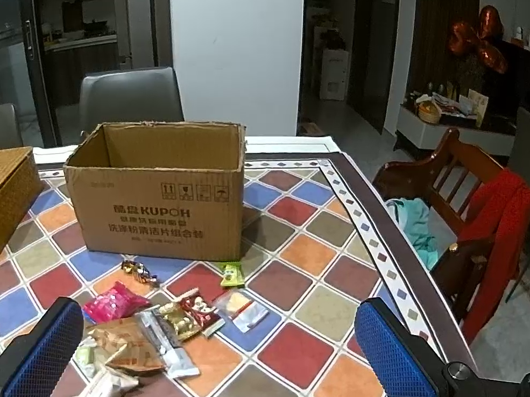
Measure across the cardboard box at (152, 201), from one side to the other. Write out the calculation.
Real size ≈ 20.6 cm
Opposite edges: (151, 255), (155, 122)
Size in the image = √((155 − 151)² + (255 − 122)²) = 133 px
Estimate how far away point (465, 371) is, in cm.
6.1
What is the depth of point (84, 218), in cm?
44.3
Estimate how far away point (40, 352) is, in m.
0.077
